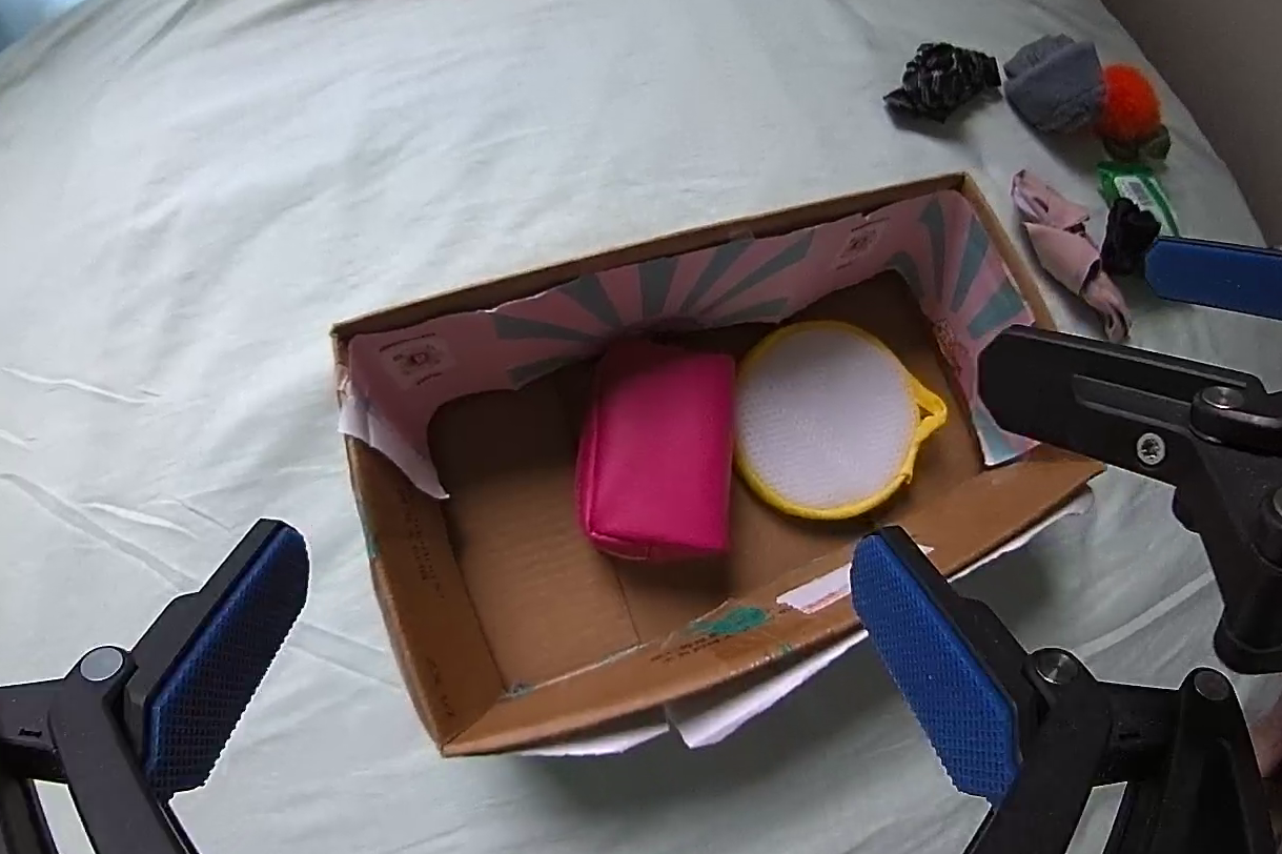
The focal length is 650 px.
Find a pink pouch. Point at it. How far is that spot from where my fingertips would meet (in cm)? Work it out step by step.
Where the fingertips would meet: pixel (580, 515), depth: about 13.1 cm
Pink pouch: pixel (656, 452), depth: about 28.2 cm
Forward = object depth - fingertip depth = 28.2 - 13.1 = 15.1 cm
Right of the fingertips: about 3.3 cm
Down from the fingertips: about 1.2 cm
Straight-line distance = sqrt(forward^2 + right^2 + down^2) = sqrt(15.1^2 + 3.3^2 + 1.2^2) = 15.5 cm
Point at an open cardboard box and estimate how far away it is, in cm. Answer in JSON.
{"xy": [425, 573], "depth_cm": 24.3}
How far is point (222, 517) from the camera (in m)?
0.303
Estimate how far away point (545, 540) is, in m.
0.300
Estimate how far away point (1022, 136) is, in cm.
39.8
